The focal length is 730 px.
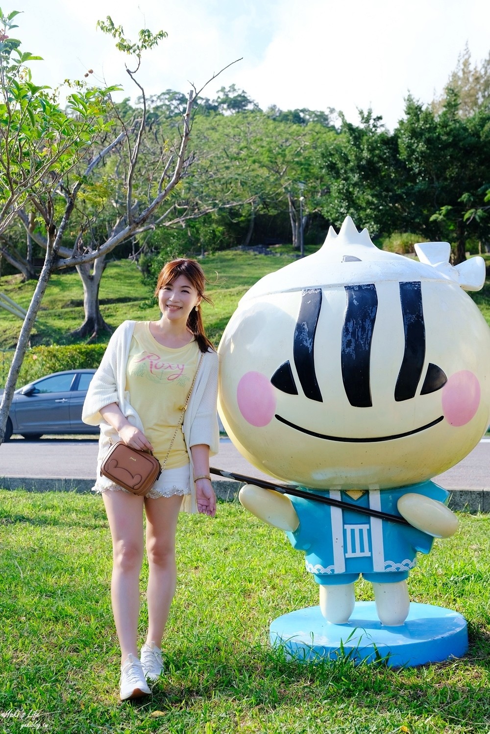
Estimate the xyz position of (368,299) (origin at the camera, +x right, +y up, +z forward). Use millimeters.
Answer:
(548, 298, 3213)

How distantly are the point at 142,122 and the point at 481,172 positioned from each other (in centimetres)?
1878

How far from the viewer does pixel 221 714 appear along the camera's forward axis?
2908 millimetres

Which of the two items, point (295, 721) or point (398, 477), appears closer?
point (295, 721)

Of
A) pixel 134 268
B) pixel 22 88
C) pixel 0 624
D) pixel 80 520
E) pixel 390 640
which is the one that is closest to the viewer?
pixel 390 640

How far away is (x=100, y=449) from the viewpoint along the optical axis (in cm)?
330

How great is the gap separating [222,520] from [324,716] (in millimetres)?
3481

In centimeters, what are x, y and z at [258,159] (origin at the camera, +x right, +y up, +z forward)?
(56, 837, 2920)

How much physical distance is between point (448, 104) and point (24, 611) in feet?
74.6

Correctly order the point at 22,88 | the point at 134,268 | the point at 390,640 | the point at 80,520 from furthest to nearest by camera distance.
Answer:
the point at 134,268, the point at 80,520, the point at 22,88, the point at 390,640

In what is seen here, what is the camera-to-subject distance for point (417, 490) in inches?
139

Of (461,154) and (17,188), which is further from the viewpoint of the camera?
(461,154)

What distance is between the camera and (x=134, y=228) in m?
6.85

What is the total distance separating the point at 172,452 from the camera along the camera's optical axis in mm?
3297

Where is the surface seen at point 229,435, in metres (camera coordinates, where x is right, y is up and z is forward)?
(-0.08, -0.35, 3.72)

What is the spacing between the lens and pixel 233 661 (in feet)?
11.1

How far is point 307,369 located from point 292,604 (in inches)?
66.9

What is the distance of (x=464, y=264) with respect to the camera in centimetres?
370

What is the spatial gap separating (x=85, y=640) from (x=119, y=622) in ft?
2.42

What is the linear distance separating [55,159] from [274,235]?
39.2m

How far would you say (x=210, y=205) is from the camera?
71.9ft

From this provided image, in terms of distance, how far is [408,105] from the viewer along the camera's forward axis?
23.5 meters

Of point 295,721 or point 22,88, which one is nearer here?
point 295,721
